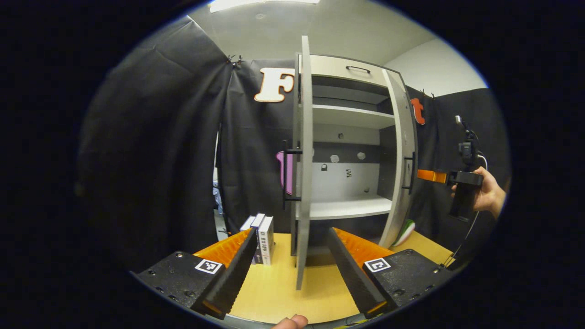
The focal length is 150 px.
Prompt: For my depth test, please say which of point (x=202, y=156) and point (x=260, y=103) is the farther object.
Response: point (x=260, y=103)

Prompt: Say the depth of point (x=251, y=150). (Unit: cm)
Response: 78.4 centimetres

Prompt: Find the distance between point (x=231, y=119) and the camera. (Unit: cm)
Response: 72.5 centimetres

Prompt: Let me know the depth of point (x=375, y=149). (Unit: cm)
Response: 73.0 centimetres

